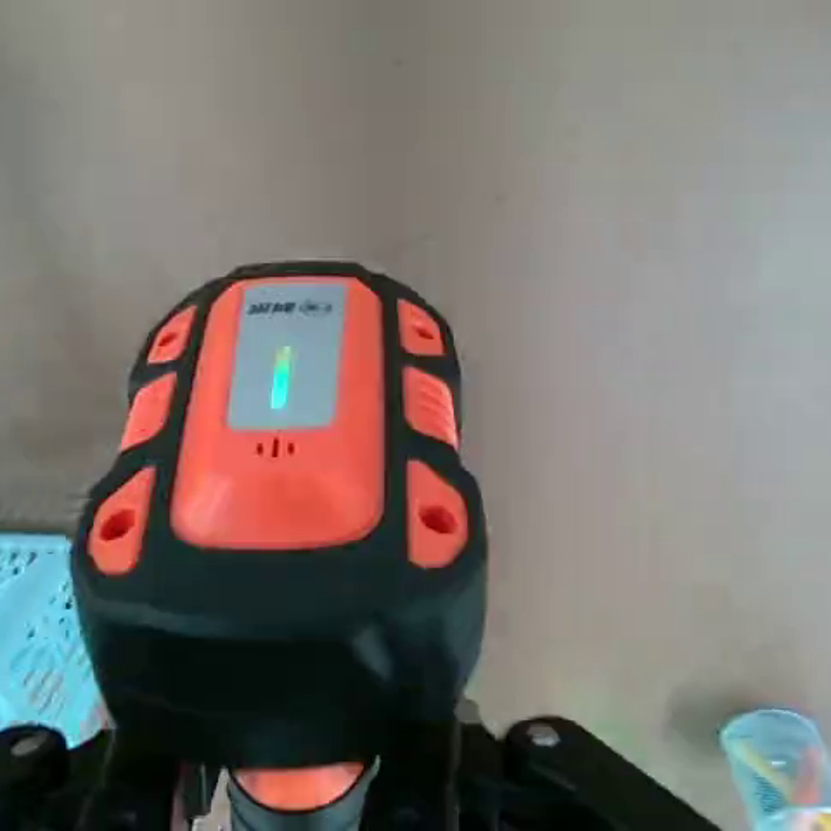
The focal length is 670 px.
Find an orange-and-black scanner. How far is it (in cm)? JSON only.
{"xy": [279, 546], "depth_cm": 10.1}
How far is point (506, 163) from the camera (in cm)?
42.5
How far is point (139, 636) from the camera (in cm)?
9.3
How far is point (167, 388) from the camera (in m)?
0.130
